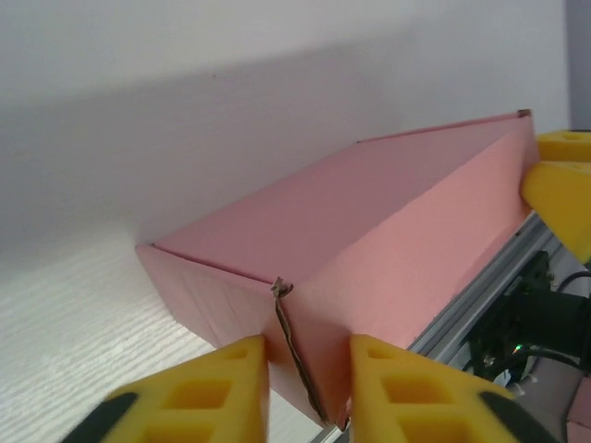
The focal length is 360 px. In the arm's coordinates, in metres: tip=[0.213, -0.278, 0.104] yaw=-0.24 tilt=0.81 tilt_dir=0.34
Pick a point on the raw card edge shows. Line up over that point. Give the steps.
Raw card edge shows: pixel (309, 388)
Going straight down, the gripper lands at: (300, 355)
Error right in the image ≈ -0.005 m (measured parallel to the ground, though from here the point appears right of the landing spot)
Error up in the image ≈ -0.003 m
Image right, in the arm's axes = (cos(yaw), sin(yaw)) = (cos(-0.24), sin(-0.24)) = (0.971, -0.238)
Image up, in the arm's axes = (-sin(yaw), cos(yaw)) = (0.238, 0.971)
Move = error right · image right + error up · image up = -0.005 · (0.971, -0.238) + (-0.003) · (0.238, 0.971) = (-0.006, -0.002) m
New position = tip + move = (0.213, -0.278) + (-0.006, -0.002) = (0.207, -0.280) m
Length of the move = √((-0.006)² + (-0.002)²) = 0.006 m
Lined up before moving (within 0.02 m)? 0.006 < 0.02, so yes
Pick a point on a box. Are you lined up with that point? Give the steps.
Box: pixel (369, 212)
Going straight down, the gripper lands at: (300, 355)
Error right in the image ≈ 0.025 m
Error up in the image ≈ 0.036 m
Image right, in the arm's axes = (cos(yaw), sin(yaw)) = (cos(-0.24), sin(-0.24)) = (0.971, -0.238)
Image up, in the arm's axes = (-sin(yaw), cos(yaw)) = (0.238, 0.971)
Move = error right · image right + error up · image up = 0.025 · (0.971, -0.238) + 0.036 · (0.238, 0.971) = (0.033, 0.029) m
New position = tip + move = (0.213, -0.278) + (0.033, 0.029) = (0.246, -0.249) m
Length of the move = √(0.033² + 0.029²) = 0.044 m
Lined up (within 0.02 m)? 0.044 ≥ 0.02, so no
